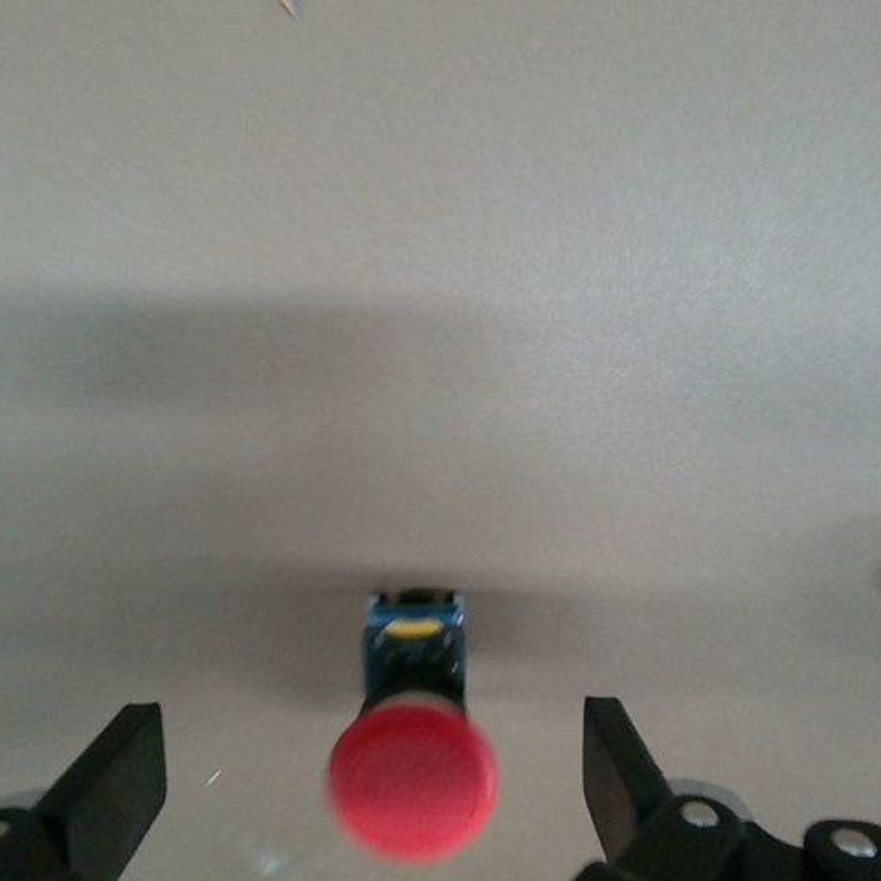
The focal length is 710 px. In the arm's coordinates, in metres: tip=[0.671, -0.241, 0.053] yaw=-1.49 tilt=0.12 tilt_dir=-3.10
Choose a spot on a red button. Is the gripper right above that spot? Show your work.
Red button: pixel (413, 769)
Where the gripper would land: (377, 717)
Offset right in the image: about 0.008 m
Offset up in the image: about -0.009 m
Image right, in the arm's axes = (cos(yaw), sin(yaw)) = (cos(-1.49), sin(-1.49)) = (0.081, -0.997)
Image up, in the arm's axes = (-sin(yaw), cos(yaw)) = (0.997, 0.081)
Move = offset right * image right + offset up * image up = 0.008 * (0.081, -0.997) + (-0.009) * (0.997, 0.081) = (-0.008, -0.009) m
Goal = tip + move = (0.671, -0.241) + (-0.008, -0.009) = (0.663, -0.250) m
Distance to move = sqrt((-0.008)^2 + (-0.009)^2) = 0.012 m
Lined up (within 0.02 m)? 0.012 < 0.02, so yes
